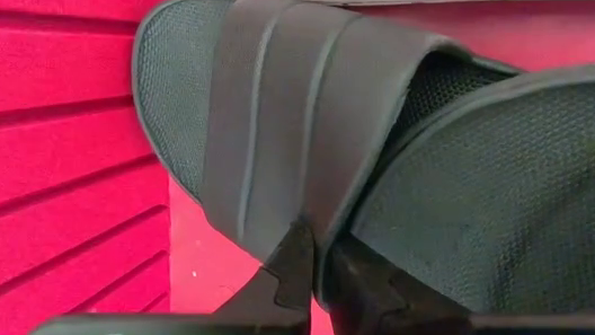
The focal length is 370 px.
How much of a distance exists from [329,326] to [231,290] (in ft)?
0.176

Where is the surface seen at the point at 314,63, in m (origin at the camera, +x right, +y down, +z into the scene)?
(0.005, -0.028, 0.100)

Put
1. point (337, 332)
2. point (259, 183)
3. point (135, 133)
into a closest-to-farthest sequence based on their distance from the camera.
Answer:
1. point (337, 332)
2. point (259, 183)
3. point (135, 133)

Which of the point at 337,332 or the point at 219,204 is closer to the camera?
the point at 337,332

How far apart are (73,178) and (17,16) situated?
60 mm

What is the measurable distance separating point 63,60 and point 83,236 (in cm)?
7.2

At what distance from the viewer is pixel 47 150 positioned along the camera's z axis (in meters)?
0.128

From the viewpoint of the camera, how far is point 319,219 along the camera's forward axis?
0.335ft

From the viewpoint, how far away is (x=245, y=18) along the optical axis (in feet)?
0.382

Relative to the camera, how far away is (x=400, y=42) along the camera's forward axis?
0.090 meters

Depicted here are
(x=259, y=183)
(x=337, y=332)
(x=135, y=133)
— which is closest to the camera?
(x=337, y=332)

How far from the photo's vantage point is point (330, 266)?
8.9 centimetres

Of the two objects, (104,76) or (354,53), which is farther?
(104,76)

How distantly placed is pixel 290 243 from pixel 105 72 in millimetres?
107

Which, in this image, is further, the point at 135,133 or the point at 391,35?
the point at 135,133

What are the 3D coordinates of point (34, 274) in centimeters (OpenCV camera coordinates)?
(-10.1, 4.1, 13.3)

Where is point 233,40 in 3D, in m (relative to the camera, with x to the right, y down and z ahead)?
(-0.021, -0.042, 0.120)

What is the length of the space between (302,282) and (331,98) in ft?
0.167

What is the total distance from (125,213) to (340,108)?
12.3 cm

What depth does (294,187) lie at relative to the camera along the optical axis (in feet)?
0.358

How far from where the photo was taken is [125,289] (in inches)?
7.01

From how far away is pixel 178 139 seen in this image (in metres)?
0.145

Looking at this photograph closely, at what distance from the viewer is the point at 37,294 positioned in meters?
0.136
